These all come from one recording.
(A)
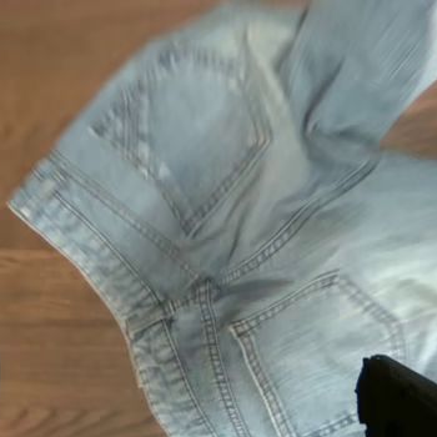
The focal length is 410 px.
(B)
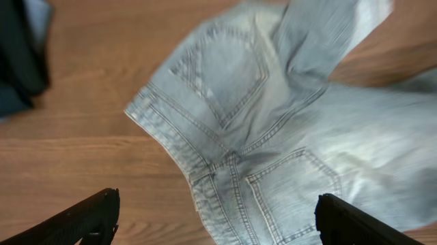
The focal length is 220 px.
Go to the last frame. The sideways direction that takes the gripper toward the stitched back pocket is right.
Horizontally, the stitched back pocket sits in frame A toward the right.
